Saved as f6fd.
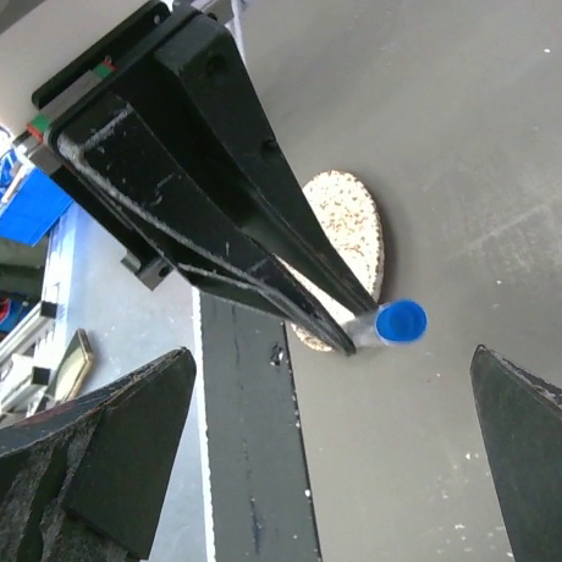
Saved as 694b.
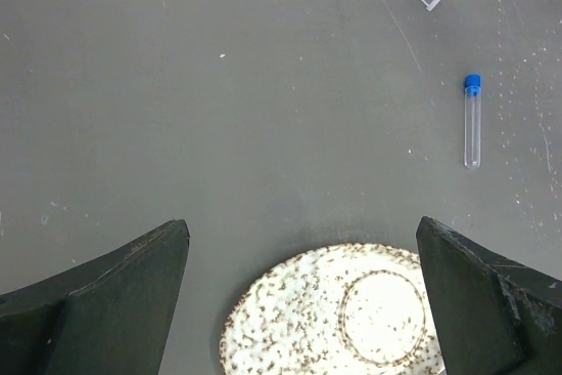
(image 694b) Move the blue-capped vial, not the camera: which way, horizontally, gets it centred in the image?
Left.
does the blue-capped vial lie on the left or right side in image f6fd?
Right.
